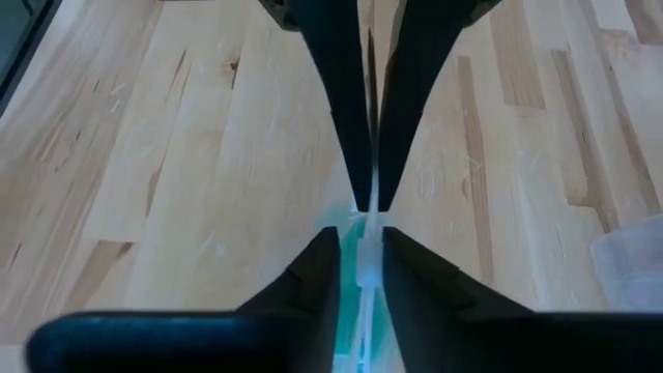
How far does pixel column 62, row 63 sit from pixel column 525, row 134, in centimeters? Estimated: 43.3 centimeters.
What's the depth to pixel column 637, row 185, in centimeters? Approximately 30.4 centimeters.
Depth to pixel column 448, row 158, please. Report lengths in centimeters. 29.8 centimeters, roughly.
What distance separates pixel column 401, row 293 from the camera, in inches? About 3.4 inches from the camera.
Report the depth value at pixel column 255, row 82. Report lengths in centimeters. It's about 31.2 centimeters away.
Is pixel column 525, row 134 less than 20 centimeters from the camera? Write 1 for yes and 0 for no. 0
